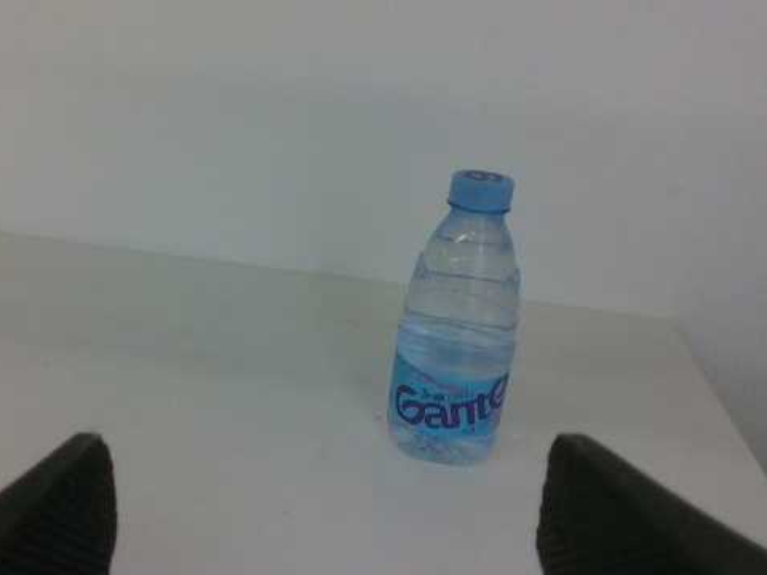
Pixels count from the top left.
Estimate the physical length of the bottle from the picture. [mm] Reply in plain English.
Approximately 167 millimeters.

Any idea how wide the blue cap is in mm? Reply in plain English.
Something like 29 millimeters.

The bottle — how wide is it in reality in mm? Reply in plain English.
Best guess: 60 millimeters.

Depth estimate for the bottle, please. [mm] Reply in plain English.
About 376 millimeters from the camera.

Quick one: depth of the blue cap in mm? Reply in plain English.
Roughly 351 millimeters.

